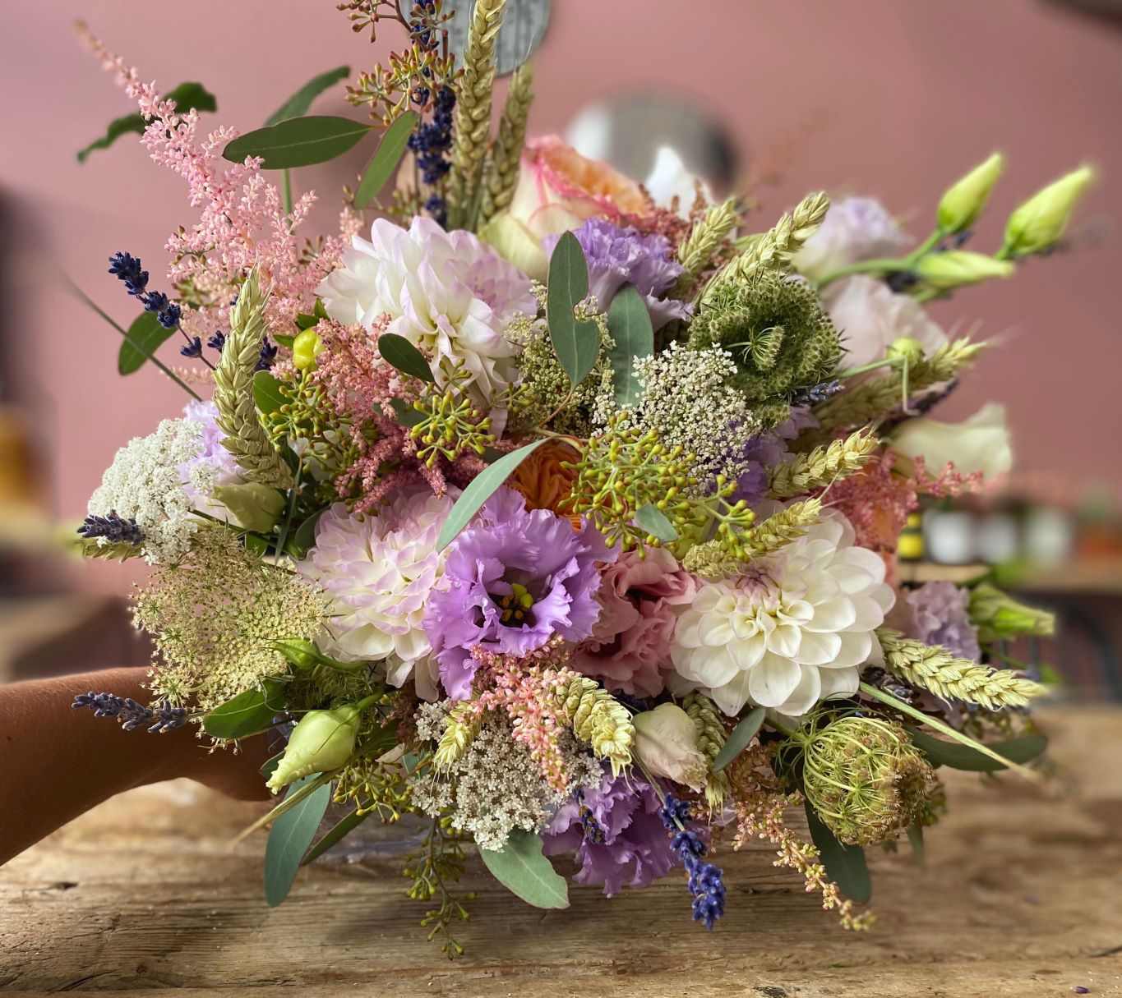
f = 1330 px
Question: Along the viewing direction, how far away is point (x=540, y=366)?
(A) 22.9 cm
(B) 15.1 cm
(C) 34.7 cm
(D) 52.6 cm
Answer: (D) 52.6 cm

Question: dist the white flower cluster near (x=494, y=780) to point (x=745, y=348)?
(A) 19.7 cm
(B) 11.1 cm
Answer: (A) 19.7 cm

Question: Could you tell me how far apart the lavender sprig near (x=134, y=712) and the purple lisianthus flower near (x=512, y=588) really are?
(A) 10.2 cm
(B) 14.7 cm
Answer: (B) 14.7 cm

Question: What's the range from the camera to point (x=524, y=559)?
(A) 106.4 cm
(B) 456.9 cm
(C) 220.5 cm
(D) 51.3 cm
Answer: (D) 51.3 cm

